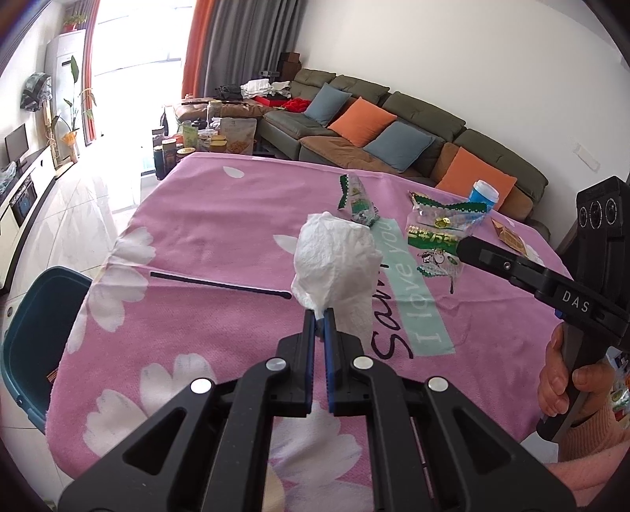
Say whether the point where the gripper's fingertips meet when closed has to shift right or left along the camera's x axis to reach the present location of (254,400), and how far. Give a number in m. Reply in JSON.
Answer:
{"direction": "left", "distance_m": 0.018}

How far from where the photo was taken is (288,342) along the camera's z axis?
9.2cm

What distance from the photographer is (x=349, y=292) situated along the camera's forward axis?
12.5 cm

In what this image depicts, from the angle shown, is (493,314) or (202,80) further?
(202,80)

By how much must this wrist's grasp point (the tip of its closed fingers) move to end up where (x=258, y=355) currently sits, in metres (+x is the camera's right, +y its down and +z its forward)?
(-0.039, 0.032, 0.017)

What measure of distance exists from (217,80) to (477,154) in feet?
10.60

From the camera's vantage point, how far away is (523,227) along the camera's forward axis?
49.2 cm

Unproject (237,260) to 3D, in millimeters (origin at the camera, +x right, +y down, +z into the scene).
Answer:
(-70, 5, 204)

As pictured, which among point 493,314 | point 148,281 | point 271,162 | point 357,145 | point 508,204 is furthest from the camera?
point 357,145

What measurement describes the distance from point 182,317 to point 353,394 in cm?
13.6

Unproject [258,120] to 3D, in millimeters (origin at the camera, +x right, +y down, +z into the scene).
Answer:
(-567, -1293, 2041)

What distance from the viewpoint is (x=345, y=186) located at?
0.888ft

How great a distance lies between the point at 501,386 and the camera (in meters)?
0.16

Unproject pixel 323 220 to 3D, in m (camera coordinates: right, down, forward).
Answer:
(0.004, -0.020, 0.142)

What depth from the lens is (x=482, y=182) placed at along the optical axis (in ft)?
1.22

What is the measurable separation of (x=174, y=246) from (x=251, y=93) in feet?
9.28

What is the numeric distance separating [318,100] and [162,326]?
233.2 cm

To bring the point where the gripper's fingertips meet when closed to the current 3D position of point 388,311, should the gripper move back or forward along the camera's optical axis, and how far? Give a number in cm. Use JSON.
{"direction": "forward", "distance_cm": 7.0}

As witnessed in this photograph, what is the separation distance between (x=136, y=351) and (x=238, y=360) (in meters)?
0.07

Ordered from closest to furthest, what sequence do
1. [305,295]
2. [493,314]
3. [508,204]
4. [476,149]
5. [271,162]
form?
[305,295], [493,314], [271,162], [508,204], [476,149]

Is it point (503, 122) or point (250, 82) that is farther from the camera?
point (250, 82)

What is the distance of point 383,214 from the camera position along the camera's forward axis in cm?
32.0

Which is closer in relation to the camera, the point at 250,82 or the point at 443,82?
the point at 443,82

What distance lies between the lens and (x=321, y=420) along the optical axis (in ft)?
0.41

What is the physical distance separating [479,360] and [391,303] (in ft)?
0.36

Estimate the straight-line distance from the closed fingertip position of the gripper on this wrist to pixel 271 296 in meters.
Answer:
0.06

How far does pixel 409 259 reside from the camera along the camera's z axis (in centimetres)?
26.1
